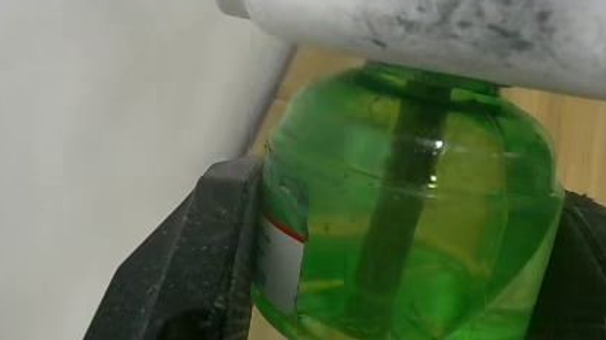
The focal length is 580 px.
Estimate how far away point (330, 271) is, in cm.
7.6
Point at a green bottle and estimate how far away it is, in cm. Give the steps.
Location: (401, 239)
Opposite edges: (262, 200), (551, 248)
Size in pixels = √((551 − 262)² + (248 − 200)²) = 293 px
Real size ≈ 3.9 cm
Distance = focal length × real size ÷ size in pixels = 580 × 3.9 ÷ 293 = 7.7 cm
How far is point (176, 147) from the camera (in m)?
0.260
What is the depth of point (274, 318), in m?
0.082
